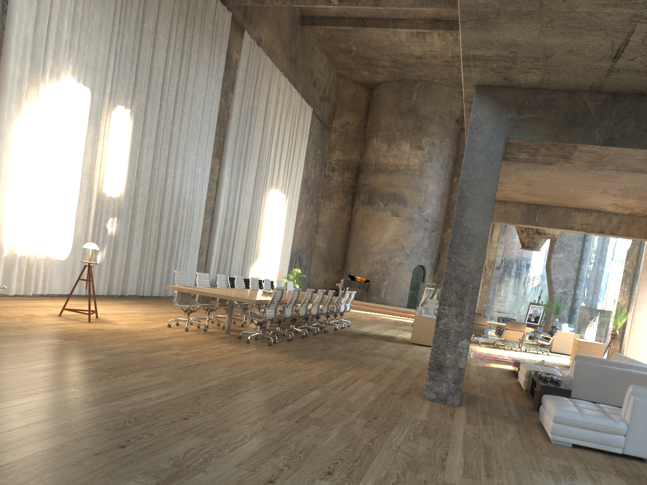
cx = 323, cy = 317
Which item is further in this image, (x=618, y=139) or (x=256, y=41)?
(x=256, y=41)

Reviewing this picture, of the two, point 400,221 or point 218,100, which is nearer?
point 218,100

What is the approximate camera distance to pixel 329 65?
1057 inches

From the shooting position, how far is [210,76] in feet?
52.9

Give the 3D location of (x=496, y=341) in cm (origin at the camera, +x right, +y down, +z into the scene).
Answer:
(586, 83, 1884)

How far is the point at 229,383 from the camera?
6148 mm

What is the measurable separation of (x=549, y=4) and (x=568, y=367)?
1089cm

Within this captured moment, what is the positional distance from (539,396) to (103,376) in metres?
5.28

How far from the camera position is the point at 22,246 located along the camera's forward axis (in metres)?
10.6

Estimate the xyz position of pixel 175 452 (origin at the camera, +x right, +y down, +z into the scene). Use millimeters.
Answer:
(-1001, 912, 3753)

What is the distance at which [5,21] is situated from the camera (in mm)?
9631

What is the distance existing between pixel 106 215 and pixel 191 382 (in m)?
8.34

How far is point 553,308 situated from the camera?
1966 centimetres

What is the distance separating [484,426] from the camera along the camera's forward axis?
5.94 meters

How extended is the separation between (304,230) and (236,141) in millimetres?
9346

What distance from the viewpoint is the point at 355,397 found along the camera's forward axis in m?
6.40

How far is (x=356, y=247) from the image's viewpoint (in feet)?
95.9

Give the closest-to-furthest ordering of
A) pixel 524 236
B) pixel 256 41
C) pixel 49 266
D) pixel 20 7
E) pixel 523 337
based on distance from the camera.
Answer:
pixel 20 7
pixel 49 266
pixel 523 337
pixel 256 41
pixel 524 236

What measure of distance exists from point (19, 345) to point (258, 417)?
3324mm

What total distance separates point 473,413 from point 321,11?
799 inches

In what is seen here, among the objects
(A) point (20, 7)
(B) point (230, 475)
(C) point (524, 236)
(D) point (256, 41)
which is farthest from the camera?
(C) point (524, 236)

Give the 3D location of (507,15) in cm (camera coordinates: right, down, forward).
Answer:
(163, -268, 492)

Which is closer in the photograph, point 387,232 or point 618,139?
point 618,139
